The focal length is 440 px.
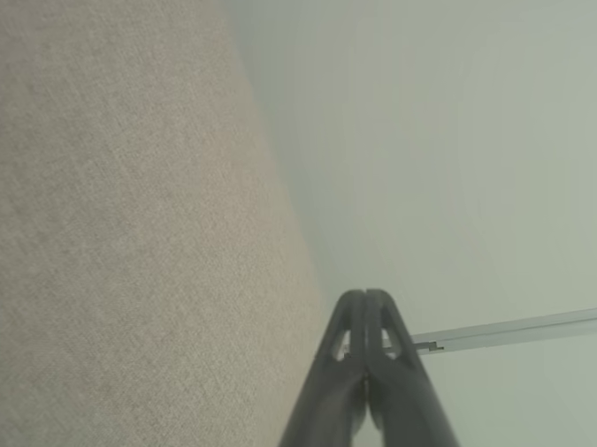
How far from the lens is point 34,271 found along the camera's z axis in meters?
0.179

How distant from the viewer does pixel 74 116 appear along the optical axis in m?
0.210

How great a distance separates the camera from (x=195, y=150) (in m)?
0.296

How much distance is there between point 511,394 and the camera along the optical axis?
0.837 metres

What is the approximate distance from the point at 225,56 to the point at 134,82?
0.142 metres

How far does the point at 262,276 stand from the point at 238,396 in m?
0.095

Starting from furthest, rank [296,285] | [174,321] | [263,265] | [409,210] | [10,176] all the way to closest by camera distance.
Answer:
[409,210]
[296,285]
[263,265]
[174,321]
[10,176]

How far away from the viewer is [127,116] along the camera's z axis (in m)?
0.242

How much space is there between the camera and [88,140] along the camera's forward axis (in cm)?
21.3

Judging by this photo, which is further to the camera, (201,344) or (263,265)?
(263,265)

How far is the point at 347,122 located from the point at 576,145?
344 millimetres

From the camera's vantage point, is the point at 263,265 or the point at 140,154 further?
the point at 263,265

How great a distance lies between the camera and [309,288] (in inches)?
17.83

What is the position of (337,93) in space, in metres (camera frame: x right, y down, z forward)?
(0.058, -0.194, 0.659)

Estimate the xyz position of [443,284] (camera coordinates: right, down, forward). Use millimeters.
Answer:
(263, 111, 767)

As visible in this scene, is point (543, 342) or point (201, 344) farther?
point (543, 342)

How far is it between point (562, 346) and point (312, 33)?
2.306 feet

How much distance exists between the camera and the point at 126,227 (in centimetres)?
22.5

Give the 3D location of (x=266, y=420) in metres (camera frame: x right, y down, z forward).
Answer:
(-0.023, 0.140, 0.311)

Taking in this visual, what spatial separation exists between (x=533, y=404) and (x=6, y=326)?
95.3 centimetres

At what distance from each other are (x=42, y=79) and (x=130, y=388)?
0.138 meters

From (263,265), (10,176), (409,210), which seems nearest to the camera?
(10,176)

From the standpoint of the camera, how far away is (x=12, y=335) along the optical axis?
0.168m
